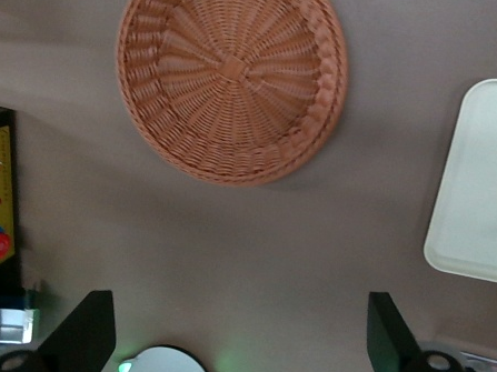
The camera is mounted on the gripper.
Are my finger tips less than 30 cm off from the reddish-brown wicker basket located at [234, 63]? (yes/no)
No

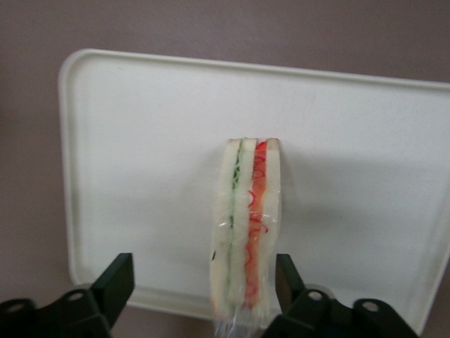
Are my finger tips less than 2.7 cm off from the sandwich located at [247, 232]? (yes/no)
No

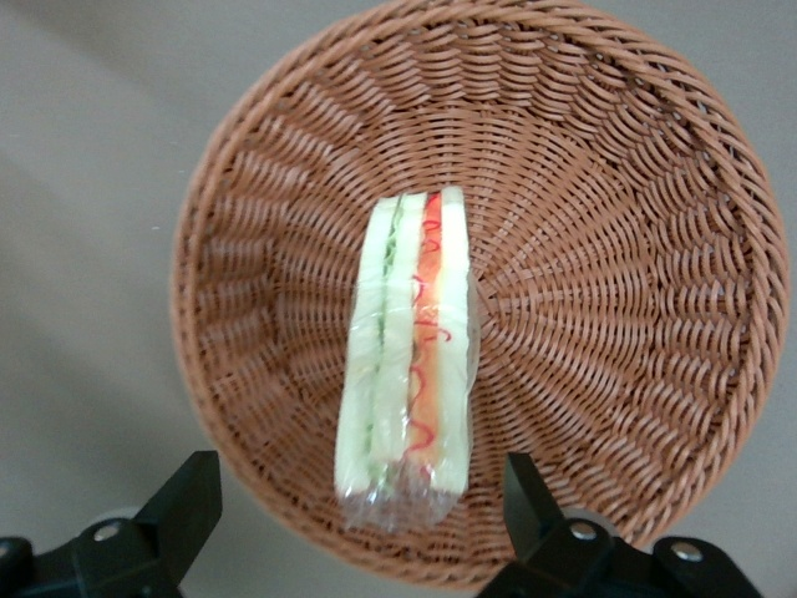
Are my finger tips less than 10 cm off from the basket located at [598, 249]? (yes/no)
No

